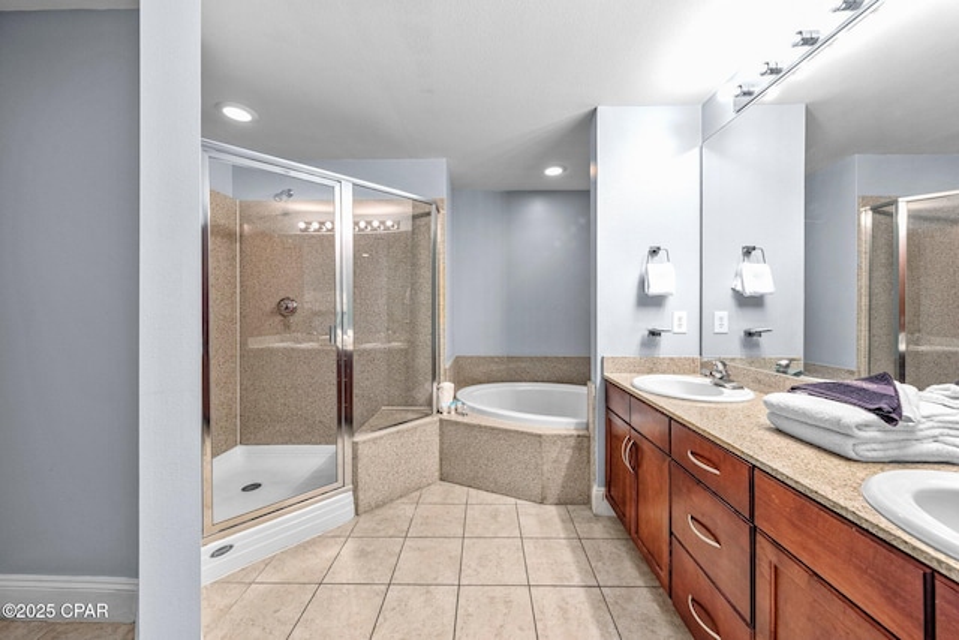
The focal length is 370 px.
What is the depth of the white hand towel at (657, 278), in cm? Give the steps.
Edges: (659, 261), (659, 296)
Physical size ≈ 19.0 cm
Size in pixels = 296 - 261 = 35 px
Depth = focal length × physical size / size in pixels = 370 × 19.0 / 35 = 200.9 cm
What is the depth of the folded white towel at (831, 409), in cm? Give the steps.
Edges: (766, 409), (918, 401)
Physical size ≈ 36.4 cm
Size in pixels = √((918 - 766)² + (409 - 401)²) = 152 px
Depth = focal length × physical size / size in pixels = 370 × 36.4 / 152 = 88.6 cm
